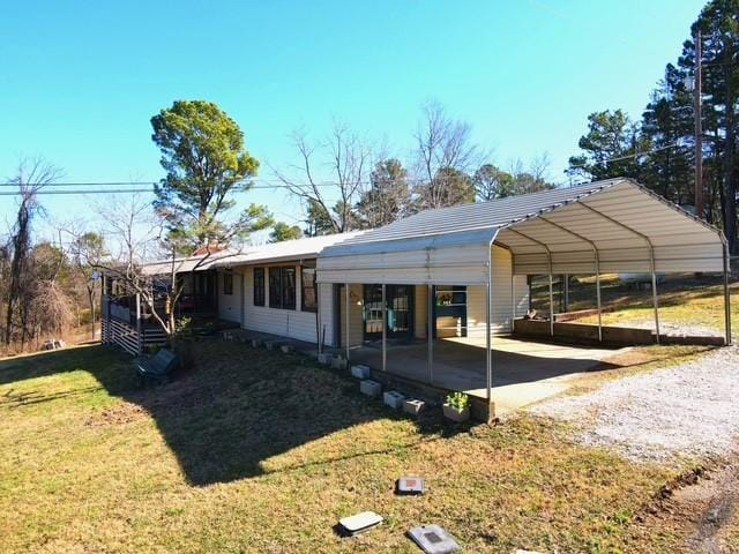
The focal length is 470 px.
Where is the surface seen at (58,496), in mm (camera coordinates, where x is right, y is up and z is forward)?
(-3485, -2463, 5234)

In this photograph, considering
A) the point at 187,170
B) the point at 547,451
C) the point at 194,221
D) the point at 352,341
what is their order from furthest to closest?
the point at 187,170
the point at 194,221
the point at 352,341
the point at 547,451

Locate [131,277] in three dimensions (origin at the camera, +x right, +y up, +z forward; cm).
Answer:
(-607, -1, 1190)

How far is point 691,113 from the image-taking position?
22484 millimetres

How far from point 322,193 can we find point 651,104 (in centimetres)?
1887

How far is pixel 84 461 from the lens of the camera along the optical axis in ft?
20.9

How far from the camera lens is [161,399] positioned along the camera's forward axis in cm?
933

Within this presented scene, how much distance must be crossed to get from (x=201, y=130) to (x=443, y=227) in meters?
20.3

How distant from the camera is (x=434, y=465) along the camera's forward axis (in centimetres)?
495

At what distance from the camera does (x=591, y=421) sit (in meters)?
5.53

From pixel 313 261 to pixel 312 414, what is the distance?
5.40 metres

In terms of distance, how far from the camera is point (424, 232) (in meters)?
7.95

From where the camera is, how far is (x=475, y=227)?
21.6ft

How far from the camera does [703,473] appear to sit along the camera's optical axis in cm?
422

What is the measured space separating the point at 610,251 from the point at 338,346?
6.47 m

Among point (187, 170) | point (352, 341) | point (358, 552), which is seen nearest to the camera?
point (358, 552)

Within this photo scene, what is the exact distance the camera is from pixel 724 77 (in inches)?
817

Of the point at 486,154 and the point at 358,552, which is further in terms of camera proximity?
the point at 486,154

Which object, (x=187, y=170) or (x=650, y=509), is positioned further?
(x=187, y=170)

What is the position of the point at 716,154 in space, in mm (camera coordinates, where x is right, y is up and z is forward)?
(16934, 6002, 22812)

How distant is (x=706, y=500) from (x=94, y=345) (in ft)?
68.5

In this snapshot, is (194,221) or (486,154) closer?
(194,221)

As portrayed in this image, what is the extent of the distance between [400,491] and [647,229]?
7188 millimetres
